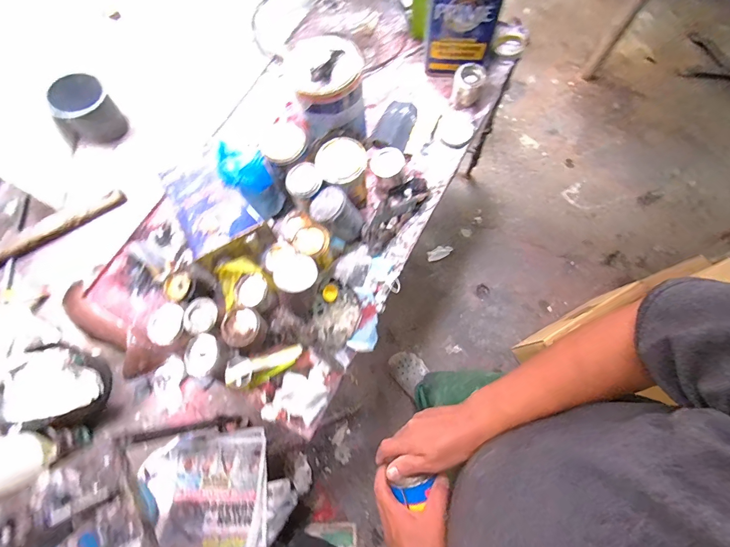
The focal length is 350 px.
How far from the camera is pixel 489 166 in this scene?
1.690 meters

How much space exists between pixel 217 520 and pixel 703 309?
48.76 inches

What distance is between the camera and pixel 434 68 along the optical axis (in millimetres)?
973

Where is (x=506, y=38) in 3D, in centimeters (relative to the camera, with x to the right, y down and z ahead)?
(39.5, -65.7, 98.7)

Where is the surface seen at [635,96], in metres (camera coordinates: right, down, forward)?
(1.400, -0.918, 1.828)

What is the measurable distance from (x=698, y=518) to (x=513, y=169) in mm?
1716

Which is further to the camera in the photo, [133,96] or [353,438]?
[133,96]

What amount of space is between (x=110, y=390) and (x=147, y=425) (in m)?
0.200

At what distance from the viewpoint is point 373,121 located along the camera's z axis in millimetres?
942

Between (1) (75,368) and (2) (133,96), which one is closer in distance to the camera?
(1) (75,368)

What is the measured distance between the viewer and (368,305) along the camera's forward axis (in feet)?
2.513

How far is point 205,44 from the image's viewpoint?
193.0cm

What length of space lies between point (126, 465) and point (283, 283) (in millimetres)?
465

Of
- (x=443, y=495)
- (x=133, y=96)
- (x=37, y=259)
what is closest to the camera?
(x=443, y=495)

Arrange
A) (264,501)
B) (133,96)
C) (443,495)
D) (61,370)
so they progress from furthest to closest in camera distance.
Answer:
(133,96) > (61,370) > (264,501) > (443,495)

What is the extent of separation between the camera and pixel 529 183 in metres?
1.682

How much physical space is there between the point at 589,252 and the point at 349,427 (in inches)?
50.32

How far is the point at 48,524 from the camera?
1.943 feet

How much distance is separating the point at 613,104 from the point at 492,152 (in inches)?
28.21

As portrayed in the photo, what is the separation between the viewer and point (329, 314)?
765mm

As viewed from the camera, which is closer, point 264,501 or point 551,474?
point 551,474

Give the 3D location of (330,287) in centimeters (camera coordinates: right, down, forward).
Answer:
(-7.6, 3.1, 77.3)

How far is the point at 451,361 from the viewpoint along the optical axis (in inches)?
56.22
